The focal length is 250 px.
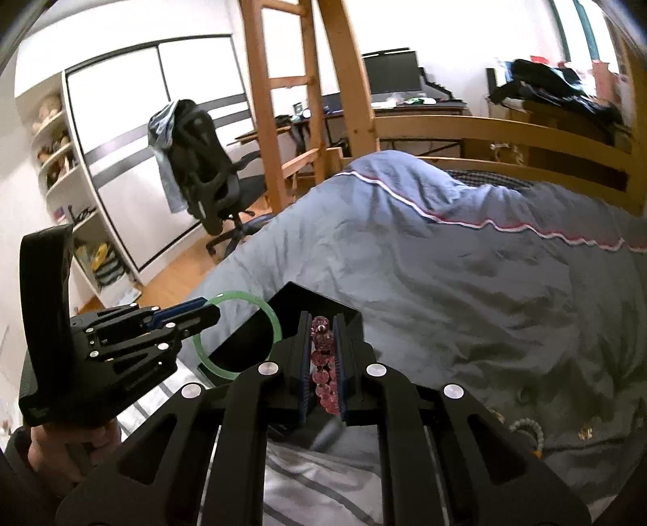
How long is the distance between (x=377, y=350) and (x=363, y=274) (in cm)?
13.2

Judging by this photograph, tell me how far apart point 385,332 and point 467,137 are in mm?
662

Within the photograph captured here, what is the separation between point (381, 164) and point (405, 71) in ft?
4.597

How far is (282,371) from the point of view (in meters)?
0.074

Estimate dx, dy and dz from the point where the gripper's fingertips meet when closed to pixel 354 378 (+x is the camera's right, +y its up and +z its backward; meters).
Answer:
(0.009, 0.000, 0.057)

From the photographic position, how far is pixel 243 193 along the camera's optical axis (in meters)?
1.394

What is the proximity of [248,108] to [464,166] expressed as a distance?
244.6 centimetres

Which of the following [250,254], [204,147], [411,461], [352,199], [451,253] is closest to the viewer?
[411,461]

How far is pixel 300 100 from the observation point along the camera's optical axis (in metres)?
1.953

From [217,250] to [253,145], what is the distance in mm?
1152

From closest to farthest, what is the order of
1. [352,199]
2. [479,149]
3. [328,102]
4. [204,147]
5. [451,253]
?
[451,253] < [352,199] < [204,147] < [479,149] < [328,102]

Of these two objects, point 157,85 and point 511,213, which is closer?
point 511,213

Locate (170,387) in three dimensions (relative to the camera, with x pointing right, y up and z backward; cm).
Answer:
(-20.8, -17.0, -26.1)

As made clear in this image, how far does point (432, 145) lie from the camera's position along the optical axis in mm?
1690

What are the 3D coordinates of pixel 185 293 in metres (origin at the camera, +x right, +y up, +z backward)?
(-0.892, -0.205, -1.425)

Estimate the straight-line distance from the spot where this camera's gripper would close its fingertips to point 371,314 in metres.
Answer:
0.227

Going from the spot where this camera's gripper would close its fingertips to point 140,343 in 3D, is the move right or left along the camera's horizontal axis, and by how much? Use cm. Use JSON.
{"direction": "left", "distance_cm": 11.6}

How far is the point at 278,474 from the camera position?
0.601 ft

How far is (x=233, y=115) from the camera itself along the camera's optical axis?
83.97 inches

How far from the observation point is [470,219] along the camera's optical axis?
446mm

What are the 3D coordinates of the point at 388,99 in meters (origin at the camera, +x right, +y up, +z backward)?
(0.462, 1.152, -1.465)

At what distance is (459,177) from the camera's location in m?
0.650

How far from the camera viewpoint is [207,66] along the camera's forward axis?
5.491 ft

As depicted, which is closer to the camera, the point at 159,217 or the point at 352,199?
the point at 352,199

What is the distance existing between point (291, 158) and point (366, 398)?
100.75 inches

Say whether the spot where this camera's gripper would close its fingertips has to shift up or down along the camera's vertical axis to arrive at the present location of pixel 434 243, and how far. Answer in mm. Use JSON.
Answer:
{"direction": "up", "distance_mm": 70}

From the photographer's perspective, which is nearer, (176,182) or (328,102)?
(176,182)
